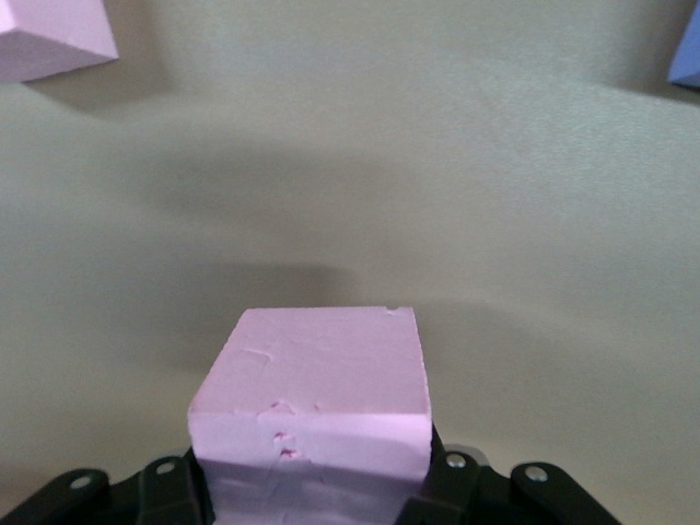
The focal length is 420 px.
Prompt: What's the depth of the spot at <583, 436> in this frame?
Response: 23.9 cm.

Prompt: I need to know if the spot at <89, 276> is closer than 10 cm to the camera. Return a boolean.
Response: False

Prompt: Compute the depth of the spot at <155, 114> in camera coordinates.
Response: 21.7 cm.

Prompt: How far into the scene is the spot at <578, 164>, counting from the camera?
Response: 20.0 cm.

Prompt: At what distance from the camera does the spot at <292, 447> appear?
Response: 10.8 cm.

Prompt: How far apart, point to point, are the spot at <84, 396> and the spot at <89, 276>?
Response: 8.5 cm.

